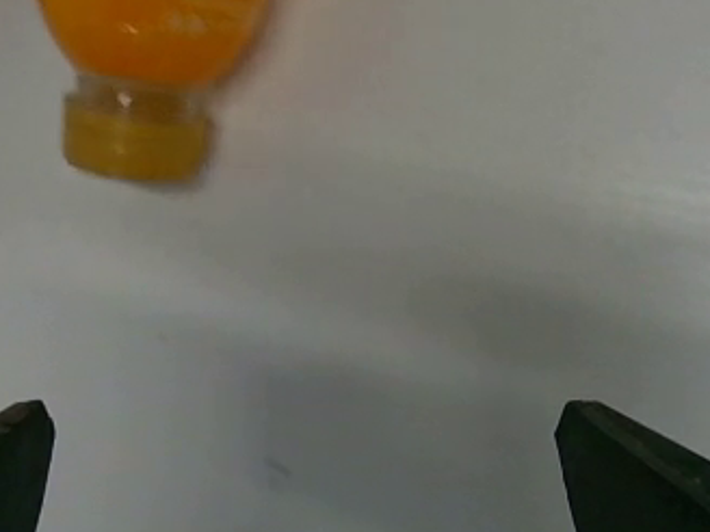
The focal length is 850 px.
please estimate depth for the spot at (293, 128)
24.7 cm

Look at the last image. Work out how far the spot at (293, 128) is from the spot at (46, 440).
12.7 cm

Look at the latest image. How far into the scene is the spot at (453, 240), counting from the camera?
23.0 cm

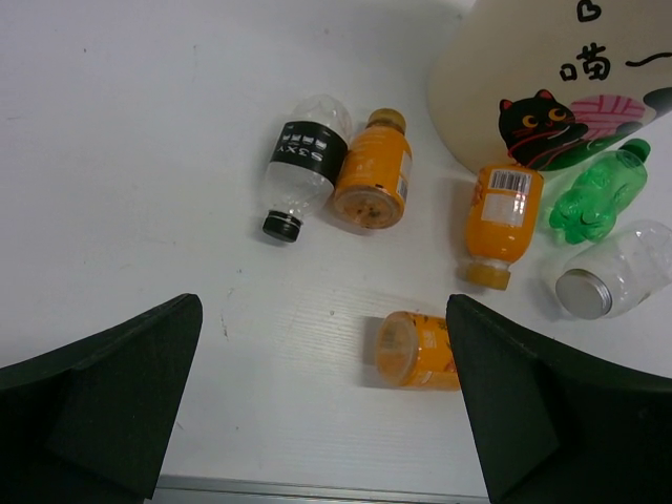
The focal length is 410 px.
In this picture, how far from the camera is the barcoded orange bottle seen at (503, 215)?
37.9 cm

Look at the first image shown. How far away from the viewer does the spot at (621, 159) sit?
21.6 cm

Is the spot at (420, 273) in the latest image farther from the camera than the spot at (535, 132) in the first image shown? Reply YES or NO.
YES

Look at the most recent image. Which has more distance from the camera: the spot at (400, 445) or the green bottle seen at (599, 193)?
The green bottle seen at (599, 193)

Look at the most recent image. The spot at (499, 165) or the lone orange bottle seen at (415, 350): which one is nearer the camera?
The lone orange bottle seen at (415, 350)

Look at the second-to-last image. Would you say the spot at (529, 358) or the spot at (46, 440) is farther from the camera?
The spot at (529, 358)

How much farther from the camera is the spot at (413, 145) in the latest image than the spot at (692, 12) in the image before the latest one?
23.3 cm

